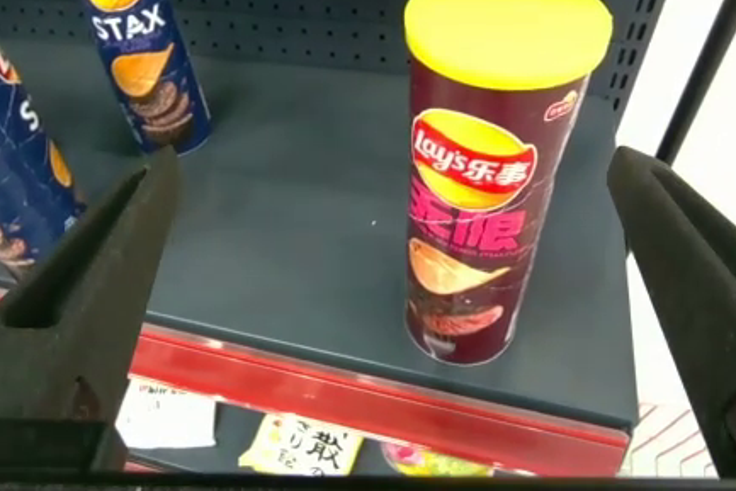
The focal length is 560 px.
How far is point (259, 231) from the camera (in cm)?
40.3
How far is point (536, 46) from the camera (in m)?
0.171
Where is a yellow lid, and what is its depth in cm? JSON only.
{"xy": [507, 24], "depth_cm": 18.0}
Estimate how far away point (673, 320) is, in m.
0.100
